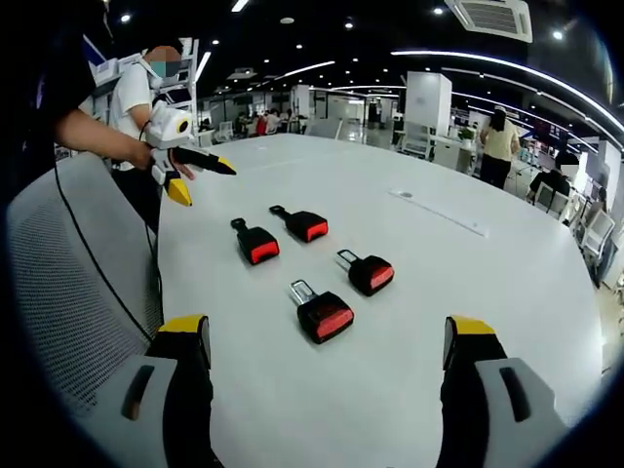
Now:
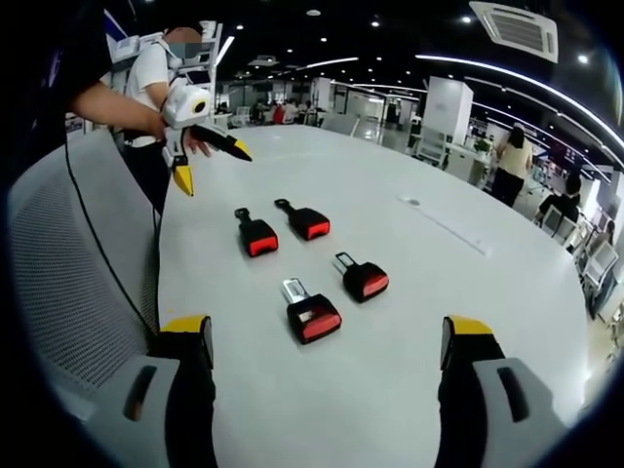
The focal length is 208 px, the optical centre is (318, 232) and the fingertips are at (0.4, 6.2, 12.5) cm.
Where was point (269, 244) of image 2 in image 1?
[270, 249]
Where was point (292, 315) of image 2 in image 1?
[303, 316]
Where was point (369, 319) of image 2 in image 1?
[379, 311]
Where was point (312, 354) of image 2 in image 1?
[326, 352]
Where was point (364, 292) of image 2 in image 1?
[371, 285]
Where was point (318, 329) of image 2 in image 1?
[331, 326]
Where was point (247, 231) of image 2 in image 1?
[245, 240]
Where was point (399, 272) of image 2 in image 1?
[401, 262]
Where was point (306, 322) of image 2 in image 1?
[319, 321]
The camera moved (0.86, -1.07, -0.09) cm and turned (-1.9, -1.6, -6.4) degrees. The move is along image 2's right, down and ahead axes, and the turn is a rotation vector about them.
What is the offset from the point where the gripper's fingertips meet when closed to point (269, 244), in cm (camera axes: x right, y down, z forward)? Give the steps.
Match in image 1: (270, 249)
Lens distortion: small
Without the rotation = (270, 249) rotated by (1.9, 1.6, 6.4) degrees = (275, 237)
Shift in y = 237 - 244 = -7 px, too small to triangulate
Depth by eye ≈ 31.4 cm
Right of the camera ≈ -7.6 cm
Down from the camera ≈ 1.8 cm
From the fingertips = (right, down, depth) - fingertips = (-7.6, 1.8, 31.4) - (0.4, 6.2, 12.5) = (-8.0, -4.4, 18.9) cm
Between the fingers? no
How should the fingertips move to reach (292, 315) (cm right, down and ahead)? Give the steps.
Match in image 1: (303, 316)
Lens distortion: small
Without the rotation = (303, 316) rotated by (1.9, 1.6, 6.4) degrees = (300, 306)
Shift in y = 306 - 315 = -9 px, too small to triangulate
Depth by eye ≈ 21.4 cm
Right of the camera ≈ -2.8 cm
Down from the camera ≈ 9.1 cm
From the fingertips = (right, down, depth) - fingertips = (-2.8, 9.1, 21.4) - (0.4, 6.2, 12.5) = (-3.2, 2.9, 8.9) cm
Between the fingers? no
